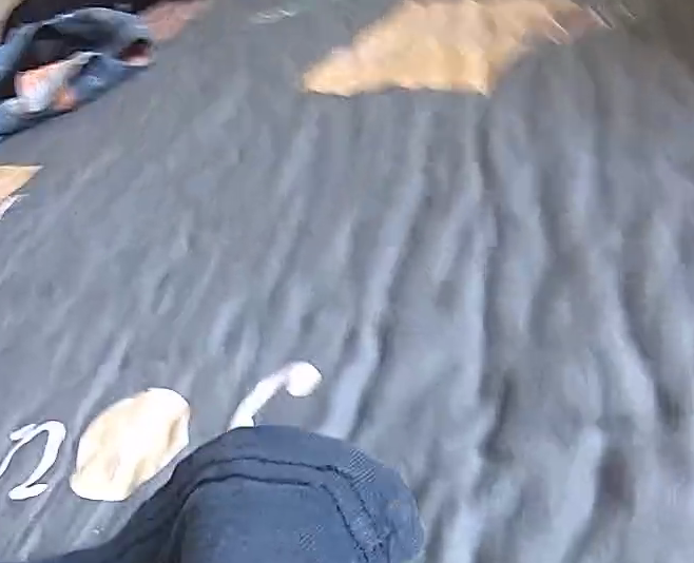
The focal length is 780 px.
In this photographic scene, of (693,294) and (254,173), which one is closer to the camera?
(693,294)

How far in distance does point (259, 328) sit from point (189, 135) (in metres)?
0.325

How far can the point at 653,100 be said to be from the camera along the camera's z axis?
0.393 meters

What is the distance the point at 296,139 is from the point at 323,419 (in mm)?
285

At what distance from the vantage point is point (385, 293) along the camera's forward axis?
34.6 cm

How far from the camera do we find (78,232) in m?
0.549

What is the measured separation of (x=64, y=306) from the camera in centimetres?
45.6

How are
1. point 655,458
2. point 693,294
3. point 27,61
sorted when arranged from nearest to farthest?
point 655,458, point 693,294, point 27,61

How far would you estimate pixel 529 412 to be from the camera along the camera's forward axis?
0.837 ft

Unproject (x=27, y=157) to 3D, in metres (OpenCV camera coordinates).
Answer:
(-0.354, -0.150, 0.834)

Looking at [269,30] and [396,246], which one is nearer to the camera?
[396,246]

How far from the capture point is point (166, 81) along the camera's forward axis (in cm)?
82.9

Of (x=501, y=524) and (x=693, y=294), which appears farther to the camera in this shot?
(x=693, y=294)

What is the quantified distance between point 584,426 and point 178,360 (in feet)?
0.648

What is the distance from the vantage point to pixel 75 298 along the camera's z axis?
18.20 inches

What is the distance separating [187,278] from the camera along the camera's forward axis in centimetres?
42.4

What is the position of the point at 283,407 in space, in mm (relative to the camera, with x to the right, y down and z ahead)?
(-25, 50, 306)

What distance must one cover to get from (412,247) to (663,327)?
0.139 meters

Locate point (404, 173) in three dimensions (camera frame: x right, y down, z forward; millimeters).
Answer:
(32, -60, 431)

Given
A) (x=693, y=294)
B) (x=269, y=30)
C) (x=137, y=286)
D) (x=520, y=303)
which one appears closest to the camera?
(x=693, y=294)

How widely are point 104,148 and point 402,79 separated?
1.023 ft

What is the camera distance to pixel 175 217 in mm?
506

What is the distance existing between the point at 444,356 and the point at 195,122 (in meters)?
0.432
